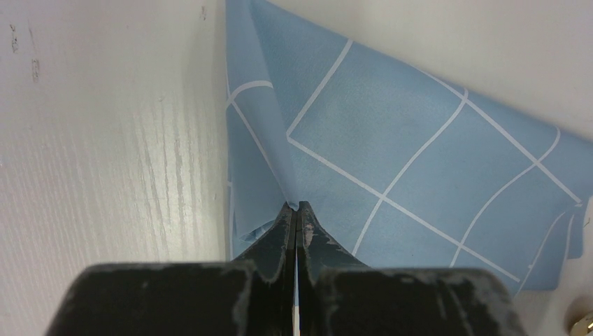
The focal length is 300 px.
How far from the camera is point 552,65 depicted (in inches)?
8.75

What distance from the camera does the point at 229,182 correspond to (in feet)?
0.613

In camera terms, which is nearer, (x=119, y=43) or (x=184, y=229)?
(x=119, y=43)

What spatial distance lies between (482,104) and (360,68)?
9.6 centimetres

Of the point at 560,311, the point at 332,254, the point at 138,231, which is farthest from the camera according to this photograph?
the point at 560,311

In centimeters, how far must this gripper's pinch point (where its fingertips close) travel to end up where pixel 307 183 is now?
4.8

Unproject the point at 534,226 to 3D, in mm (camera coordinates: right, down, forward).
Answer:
(195, 48, 249)

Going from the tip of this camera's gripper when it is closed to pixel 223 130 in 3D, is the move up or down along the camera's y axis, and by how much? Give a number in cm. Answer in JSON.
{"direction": "up", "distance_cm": 4.2}

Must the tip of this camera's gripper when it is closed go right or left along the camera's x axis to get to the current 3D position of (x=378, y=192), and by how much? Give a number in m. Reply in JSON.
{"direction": "right", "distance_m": 0.056}

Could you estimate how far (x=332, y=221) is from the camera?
0.675 feet

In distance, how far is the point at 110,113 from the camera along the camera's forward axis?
165 mm

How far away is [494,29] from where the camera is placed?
8.07 inches

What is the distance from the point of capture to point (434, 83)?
19.6 centimetres

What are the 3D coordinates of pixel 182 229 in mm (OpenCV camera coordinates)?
(-75, 38, 189)

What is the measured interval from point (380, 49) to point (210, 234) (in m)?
0.160

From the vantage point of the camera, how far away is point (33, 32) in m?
0.149

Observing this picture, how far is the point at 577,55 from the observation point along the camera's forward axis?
225 millimetres

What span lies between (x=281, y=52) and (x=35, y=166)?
149 millimetres

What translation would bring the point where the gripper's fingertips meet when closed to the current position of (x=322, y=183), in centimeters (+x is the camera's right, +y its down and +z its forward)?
(1.6, -0.9, 4.9)

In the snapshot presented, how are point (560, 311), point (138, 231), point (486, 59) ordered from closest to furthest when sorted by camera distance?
point (138, 231), point (486, 59), point (560, 311)

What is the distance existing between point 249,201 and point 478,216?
179mm

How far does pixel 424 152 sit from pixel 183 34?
16.8 centimetres

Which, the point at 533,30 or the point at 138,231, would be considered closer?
the point at 138,231

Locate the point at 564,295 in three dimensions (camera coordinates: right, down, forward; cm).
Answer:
(25.2, 12.1, 28.7)

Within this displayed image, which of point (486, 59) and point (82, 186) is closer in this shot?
point (82, 186)

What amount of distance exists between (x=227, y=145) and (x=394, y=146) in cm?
10.9

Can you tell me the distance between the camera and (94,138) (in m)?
0.166
